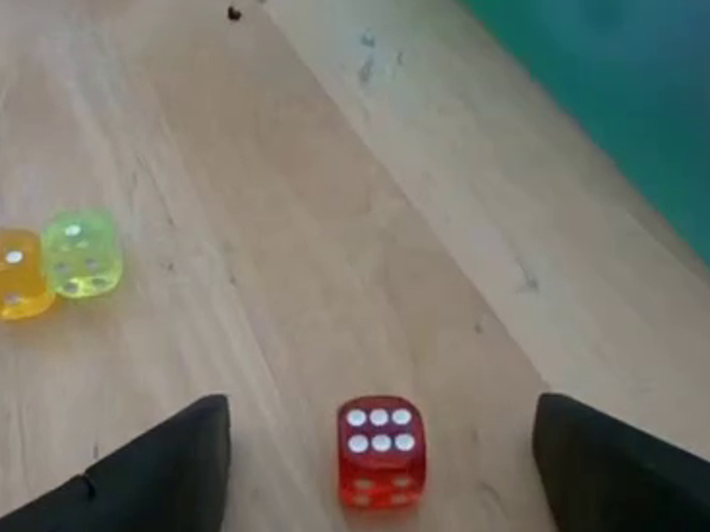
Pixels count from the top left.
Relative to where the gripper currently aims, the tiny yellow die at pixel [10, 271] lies 0.069 metres left and 0.022 metres up.
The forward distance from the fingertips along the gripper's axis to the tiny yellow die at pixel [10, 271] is 0.018 metres.
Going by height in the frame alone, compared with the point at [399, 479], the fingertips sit higher.
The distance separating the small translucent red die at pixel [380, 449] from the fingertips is 0.015 metres.
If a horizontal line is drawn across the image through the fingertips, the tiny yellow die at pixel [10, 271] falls above it.
